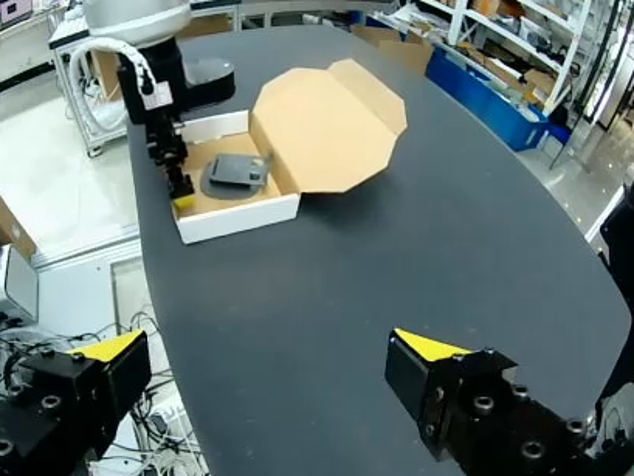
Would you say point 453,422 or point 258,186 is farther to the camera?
point 258,186

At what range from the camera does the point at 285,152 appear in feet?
1.364

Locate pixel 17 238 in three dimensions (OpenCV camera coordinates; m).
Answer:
(-1.217, 0.017, 0.924)

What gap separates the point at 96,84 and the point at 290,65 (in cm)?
168.8

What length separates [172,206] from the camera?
0.377 m

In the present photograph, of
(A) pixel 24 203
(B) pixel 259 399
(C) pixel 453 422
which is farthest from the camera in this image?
(A) pixel 24 203

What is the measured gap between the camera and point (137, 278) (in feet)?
3.625

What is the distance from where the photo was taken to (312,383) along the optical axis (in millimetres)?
288

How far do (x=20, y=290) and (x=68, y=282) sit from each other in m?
0.211

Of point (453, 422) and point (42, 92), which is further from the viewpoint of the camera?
point (42, 92)

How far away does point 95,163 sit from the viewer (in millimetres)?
1439

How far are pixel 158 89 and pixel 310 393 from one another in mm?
322

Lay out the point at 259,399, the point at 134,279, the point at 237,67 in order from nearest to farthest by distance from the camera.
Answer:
the point at 259,399
the point at 237,67
the point at 134,279

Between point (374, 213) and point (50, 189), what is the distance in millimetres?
1722

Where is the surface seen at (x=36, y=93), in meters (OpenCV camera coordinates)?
(-2.462, -1.292, 1.892)

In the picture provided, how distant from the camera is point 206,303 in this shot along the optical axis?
0.322 meters

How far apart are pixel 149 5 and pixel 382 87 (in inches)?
12.06

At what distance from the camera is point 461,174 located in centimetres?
51.3

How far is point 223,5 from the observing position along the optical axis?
1.252 m

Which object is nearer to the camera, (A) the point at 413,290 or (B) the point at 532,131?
(A) the point at 413,290

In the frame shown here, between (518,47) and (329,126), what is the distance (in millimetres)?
3129

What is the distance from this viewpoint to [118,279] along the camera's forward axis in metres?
1.080

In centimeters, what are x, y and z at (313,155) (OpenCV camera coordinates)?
(-0.3, -10.2, 39.8)
